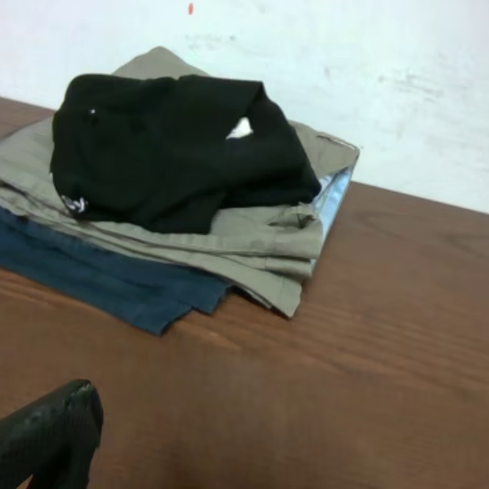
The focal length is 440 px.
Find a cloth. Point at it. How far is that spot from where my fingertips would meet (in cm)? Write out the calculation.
Where the fingertips would meet: pixel (307, 401), depth: about 9.5 cm
Cloth: pixel (150, 167), depth: about 33.0 cm
Ahead = object depth - fingertip depth = 33.0 - 9.5 = 23.5 cm
Right of the fingertips: about -12.1 cm
Down from the fingertips: about -9.2 cm
Straight-line distance = sqrt(ahead^2 + right^2 + down^2) = sqrt(23.5^2 + (-12.1)^2 + (-9.2)^2) = 28.0 cm
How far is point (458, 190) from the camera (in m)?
0.60
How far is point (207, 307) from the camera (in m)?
0.32
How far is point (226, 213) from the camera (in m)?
0.36
